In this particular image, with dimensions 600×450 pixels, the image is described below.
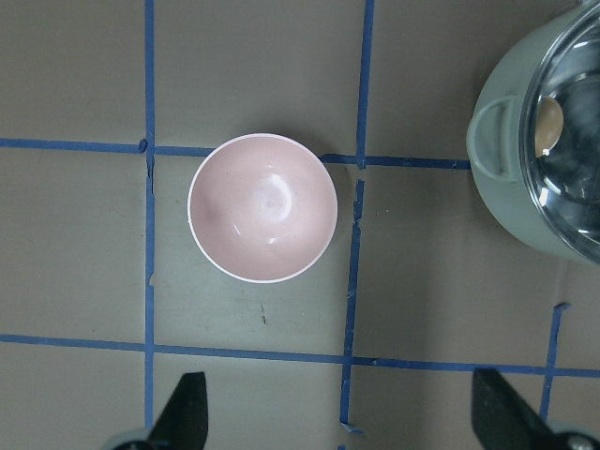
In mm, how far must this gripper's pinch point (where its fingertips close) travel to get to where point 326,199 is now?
290

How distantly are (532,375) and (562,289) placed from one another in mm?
108

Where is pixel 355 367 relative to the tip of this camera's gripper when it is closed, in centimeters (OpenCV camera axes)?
(5.1, 11.1, 35.9)

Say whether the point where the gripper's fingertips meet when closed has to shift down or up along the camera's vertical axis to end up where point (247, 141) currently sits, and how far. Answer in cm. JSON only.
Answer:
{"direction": "up", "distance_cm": 14.0}

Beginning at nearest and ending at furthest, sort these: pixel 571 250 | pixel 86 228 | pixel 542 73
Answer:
1. pixel 542 73
2. pixel 571 250
3. pixel 86 228

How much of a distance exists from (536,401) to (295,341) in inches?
11.68

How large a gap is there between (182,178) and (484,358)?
0.409 meters

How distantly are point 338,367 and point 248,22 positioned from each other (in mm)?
405

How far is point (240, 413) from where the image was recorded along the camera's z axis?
532mm

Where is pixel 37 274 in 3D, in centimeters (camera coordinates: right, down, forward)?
(-31.4, 5.6, 51.6)

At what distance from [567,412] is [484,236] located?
0.240 m

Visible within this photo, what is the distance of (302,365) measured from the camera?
1.708 feet

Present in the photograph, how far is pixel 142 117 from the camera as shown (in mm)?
486

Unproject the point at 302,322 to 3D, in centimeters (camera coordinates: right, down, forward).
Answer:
(0.0, 11.3, 51.3)

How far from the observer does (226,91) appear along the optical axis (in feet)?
1.572

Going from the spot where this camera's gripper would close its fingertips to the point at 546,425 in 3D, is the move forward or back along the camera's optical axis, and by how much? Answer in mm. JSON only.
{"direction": "back", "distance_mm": 48}

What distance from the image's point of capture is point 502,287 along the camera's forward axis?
500mm

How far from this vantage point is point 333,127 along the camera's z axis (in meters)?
0.481

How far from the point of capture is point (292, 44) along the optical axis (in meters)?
0.470

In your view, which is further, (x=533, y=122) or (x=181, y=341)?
(x=181, y=341)

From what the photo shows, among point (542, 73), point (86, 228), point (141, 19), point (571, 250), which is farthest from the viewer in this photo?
point (86, 228)

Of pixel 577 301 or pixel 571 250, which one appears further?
pixel 577 301

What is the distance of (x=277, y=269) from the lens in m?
0.450

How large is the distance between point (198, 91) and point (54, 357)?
1.199ft

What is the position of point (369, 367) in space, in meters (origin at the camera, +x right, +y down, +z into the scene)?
(0.080, 0.167, 0.518)

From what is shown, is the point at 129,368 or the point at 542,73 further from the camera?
the point at 129,368

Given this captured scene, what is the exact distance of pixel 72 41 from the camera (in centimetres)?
47.7
